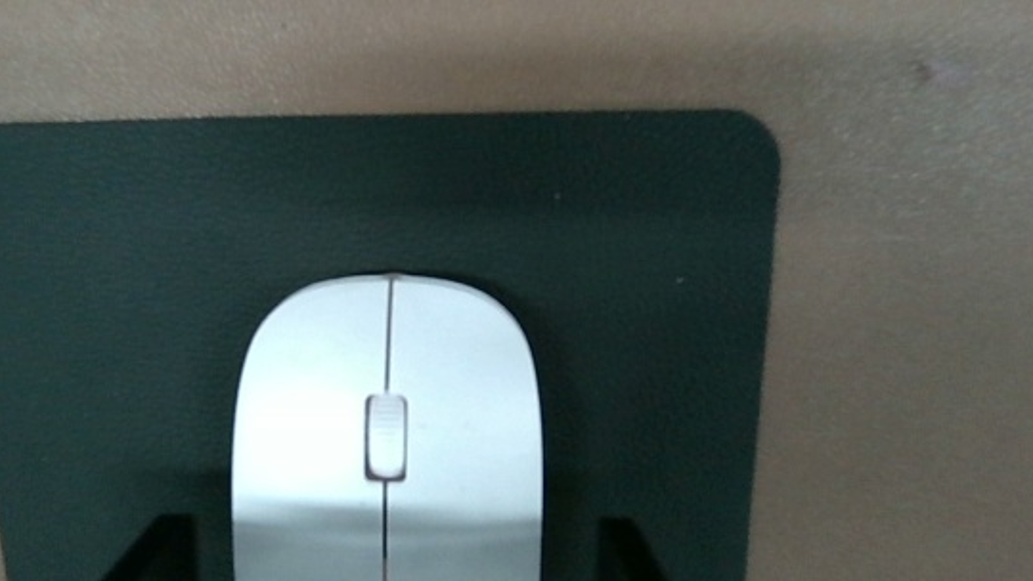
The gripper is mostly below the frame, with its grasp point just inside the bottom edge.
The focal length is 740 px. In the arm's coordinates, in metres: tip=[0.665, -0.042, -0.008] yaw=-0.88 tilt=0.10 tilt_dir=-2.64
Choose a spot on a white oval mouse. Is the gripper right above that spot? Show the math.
White oval mouse: pixel (387, 442)
Where the gripper would land: (395, 563)
Gap right in the image ≈ 0.001 m
Gap up in the image ≈ 0.037 m
Image right, in the arm's axes = (cos(yaw), sin(yaw)) = (cos(-0.88), sin(-0.88)) = (0.637, -0.771)
Image up, in the arm's axes = (-sin(yaw), cos(yaw)) = (0.771, 0.637)
Move = gap right × image right + gap up × image up = 0.001 × (0.637, -0.771) + 0.037 × (0.771, 0.637) = (0.029, 0.023) m
New position = tip + move = (0.665, -0.042) + (0.029, 0.023) = (0.694, -0.019) m
Length of the move = √(0.029² + 0.023²) = 0.037 m
Lined up (within 0.02 m)? 0.037 ≥ 0.02, so no
